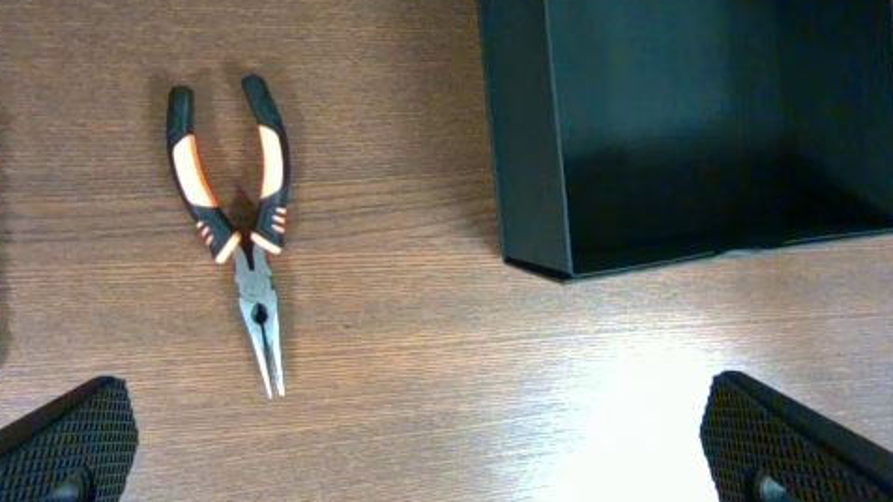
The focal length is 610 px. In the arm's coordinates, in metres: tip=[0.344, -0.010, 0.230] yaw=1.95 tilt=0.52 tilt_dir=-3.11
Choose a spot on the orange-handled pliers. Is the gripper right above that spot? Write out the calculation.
Orange-handled pliers: pixel (223, 238)
Spot straight below the gripper: (337, 265)
Error right in the picture ≈ -0.057 m
Error up in the picture ≈ 0.015 m
Picture right, in the arm's axes = (cos(yaw), sin(yaw)) = (cos(1.95), sin(1.95)) = (-0.370, 0.929)
Picture up, in the arm's axes = (-sin(yaw), cos(yaw)) = (-0.929, -0.370)
Move = error right × picture right + error up × picture up = -0.057 × (-0.370, 0.929) + 0.015 × (-0.929, -0.370) = (0.007, -0.059) m
Goal = tip + move = (0.344, -0.010) + (0.007, -0.059) = (0.351, -0.069) m
Length of the move = √(0.007² + (-0.059)²) = 0.059 m
Lined up (within 0.02 m)? 0.059 ≥ 0.02, so no
